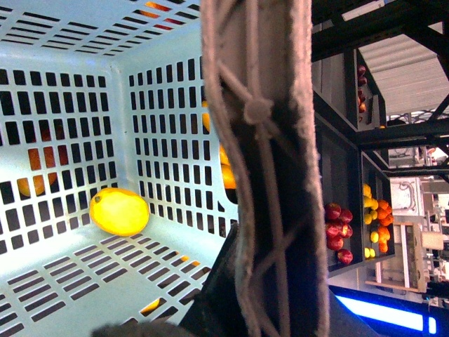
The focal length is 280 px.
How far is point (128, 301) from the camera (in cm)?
23.5
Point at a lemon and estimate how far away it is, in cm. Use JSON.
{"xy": [120, 211], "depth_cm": 31.6}
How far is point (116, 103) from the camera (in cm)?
32.9
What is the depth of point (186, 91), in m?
0.277
